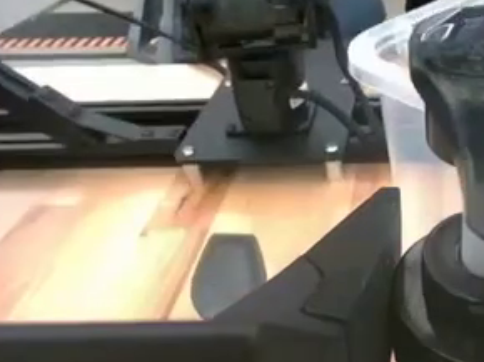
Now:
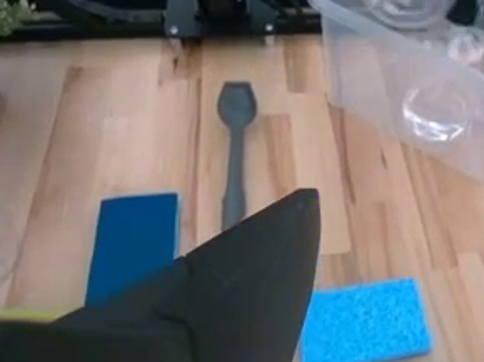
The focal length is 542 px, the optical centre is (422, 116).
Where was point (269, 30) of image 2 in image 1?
[332, 153]
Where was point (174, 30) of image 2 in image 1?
[188, 151]
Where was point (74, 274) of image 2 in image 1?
out of view
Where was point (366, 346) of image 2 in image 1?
out of view
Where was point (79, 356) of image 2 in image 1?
on the gripper
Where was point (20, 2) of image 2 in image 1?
out of view
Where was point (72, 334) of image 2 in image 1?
on the gripper
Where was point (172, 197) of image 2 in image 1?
out of view
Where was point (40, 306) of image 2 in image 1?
out of view
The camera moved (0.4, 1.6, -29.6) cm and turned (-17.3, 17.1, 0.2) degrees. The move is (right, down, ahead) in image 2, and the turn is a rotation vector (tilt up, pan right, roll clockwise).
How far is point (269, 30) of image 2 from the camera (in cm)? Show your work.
In image 1: (332, 153)
Lens distortion: small
With the camera's turn undone = (332, 153) rotated by (17.3, -17.1, -0.2) degrees = (145, -19)
Disparity in x = 145 - 269 = -124 px
Pixels from centre = 145 - 422 = -277 px
Depth = (focal length * move right - pixels from centre * move ahead) / disparity = (542 * 0.4 - (-277) * (-29.6)) / (-124) = (216.8 - 8199.2) / (-124) = -7982.4 / (-124) = 64.4 cm
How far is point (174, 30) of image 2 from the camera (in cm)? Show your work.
In image 1: (188, 151)
Lens distortion: small
With the camera's turn undone = (188, 151) rotated by (17.3, -17.1, -0.2) degrees = (-53, -25)
Disparity in x = -53 - 174 = -227 px
Pixels from centre = -53 - 422 = -475 px
Depth = (focal length * move right - pixels from centre * move ahead) / disparity = (542 * 0.4 - (-475) * (-29.6)) / (-227) = (216.8 - 14060) / (-227) = -13843.2 / (-227) = 61.0 cm
